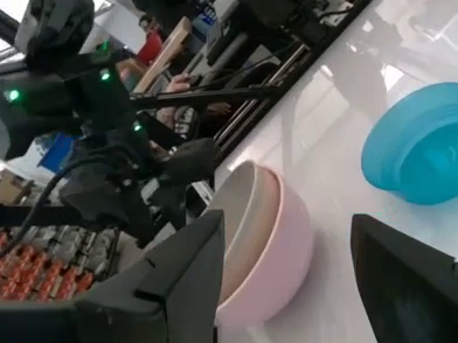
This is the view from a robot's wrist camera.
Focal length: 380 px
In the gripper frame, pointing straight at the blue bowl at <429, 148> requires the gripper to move down.
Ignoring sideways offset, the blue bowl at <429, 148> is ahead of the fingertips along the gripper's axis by 22.4 centimetres.
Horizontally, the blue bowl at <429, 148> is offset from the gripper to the right.
